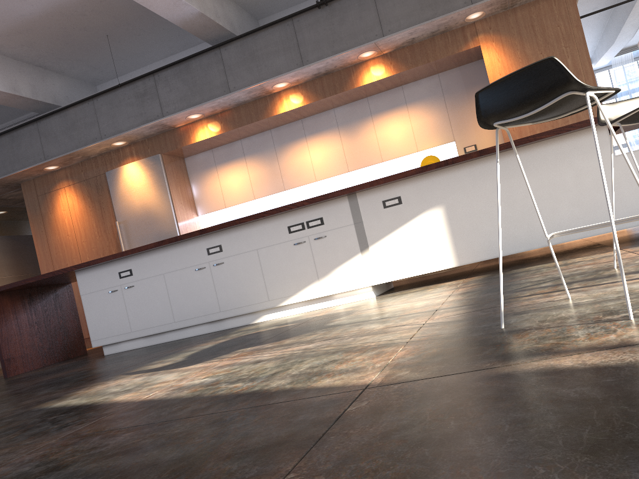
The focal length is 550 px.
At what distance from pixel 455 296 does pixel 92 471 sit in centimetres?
236

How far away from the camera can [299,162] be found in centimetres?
772

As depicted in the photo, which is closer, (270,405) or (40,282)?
(270,405)

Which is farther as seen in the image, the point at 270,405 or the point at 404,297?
the point at 404,297

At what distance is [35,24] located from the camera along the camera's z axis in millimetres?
6571

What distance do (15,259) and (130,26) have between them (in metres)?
4.75

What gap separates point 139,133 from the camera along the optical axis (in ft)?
24.7

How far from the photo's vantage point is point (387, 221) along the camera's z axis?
4669mm

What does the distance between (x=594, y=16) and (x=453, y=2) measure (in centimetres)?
660

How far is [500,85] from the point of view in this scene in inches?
72.8

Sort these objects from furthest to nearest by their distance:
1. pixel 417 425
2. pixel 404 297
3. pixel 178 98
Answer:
1. pixel 178 98
2. pixel 404 297
3. pixel 417 425

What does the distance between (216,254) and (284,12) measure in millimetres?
4194

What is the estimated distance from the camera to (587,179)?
4189 mm

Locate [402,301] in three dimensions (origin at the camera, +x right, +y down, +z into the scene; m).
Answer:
(0.41, 0.34, 3.79)

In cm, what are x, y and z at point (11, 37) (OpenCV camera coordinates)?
(-403, -261, 672)

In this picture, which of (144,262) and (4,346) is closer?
(144,262)

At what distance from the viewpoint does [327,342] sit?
8.71ft

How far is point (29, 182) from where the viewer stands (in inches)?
334

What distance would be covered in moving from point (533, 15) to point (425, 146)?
193 cm

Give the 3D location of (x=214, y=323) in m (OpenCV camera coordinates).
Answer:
(-1.23, 0.69, 5.29)

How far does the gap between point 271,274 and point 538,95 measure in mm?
3553

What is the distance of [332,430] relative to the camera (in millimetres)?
1206

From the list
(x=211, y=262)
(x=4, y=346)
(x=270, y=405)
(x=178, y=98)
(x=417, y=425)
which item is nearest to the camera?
(x=417, y=425)
